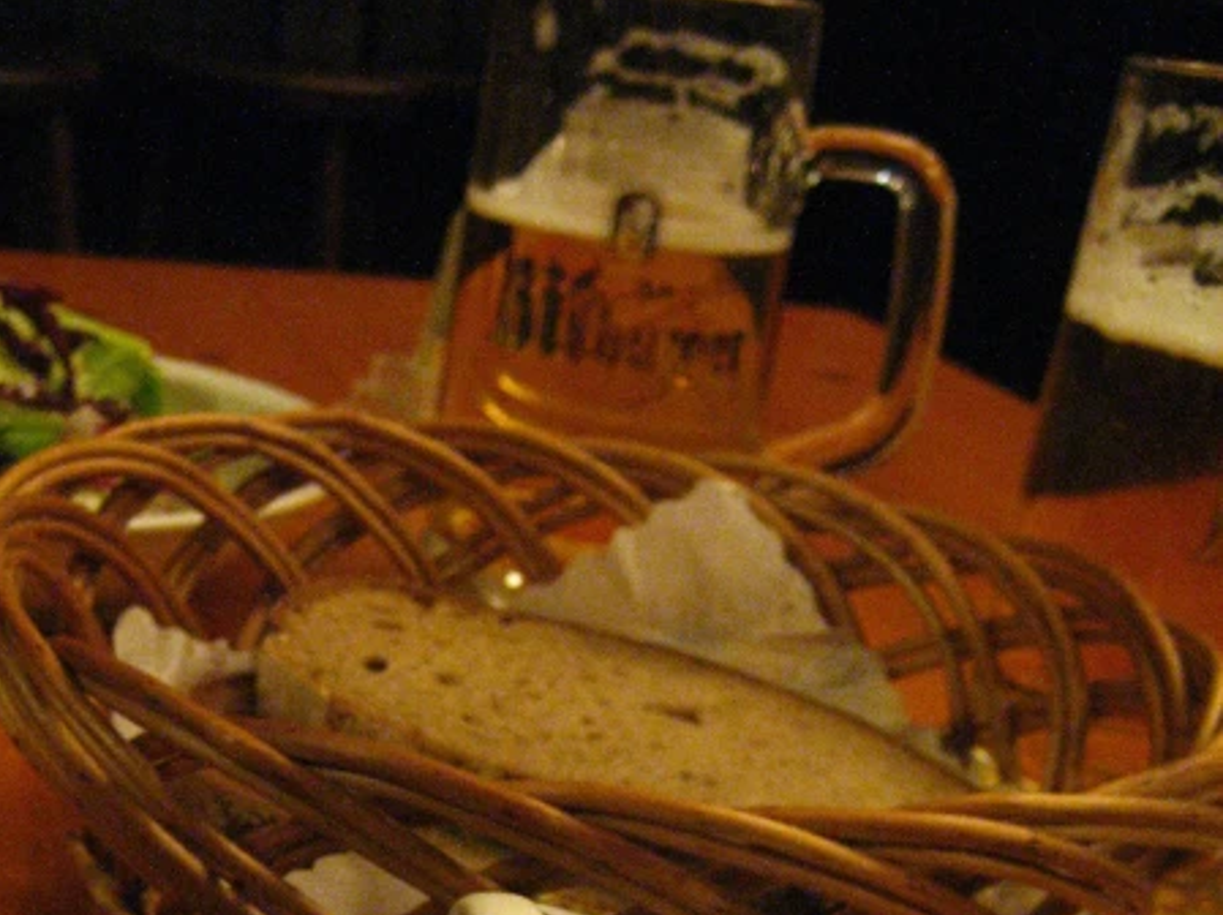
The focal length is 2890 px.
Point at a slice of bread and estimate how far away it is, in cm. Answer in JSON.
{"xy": [573, 706], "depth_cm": 60.5}
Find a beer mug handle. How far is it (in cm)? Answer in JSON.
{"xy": [902, 290], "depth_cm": 74.3}
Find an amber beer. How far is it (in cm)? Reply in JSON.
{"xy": [614, 322], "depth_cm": 71.0}
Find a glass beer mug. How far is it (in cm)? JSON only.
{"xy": [668, 221], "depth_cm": 70.7}
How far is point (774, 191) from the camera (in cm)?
72.3
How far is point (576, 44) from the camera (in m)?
0.72
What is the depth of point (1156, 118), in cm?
63.5
